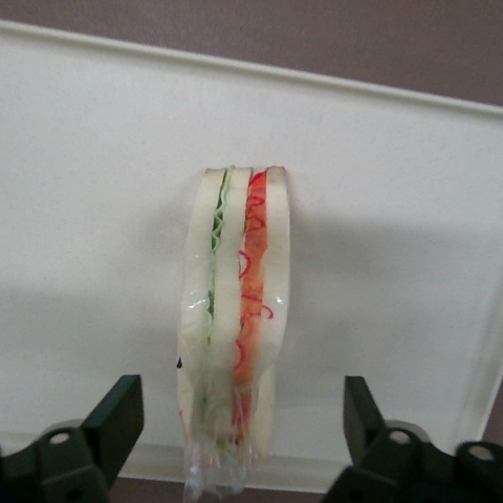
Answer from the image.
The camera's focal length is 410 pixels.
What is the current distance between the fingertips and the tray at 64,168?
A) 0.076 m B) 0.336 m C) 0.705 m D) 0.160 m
D
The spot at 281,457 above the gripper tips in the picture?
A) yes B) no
B
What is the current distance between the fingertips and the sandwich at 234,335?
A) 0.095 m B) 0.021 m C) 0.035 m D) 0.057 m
B
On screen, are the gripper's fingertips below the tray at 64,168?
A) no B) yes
B
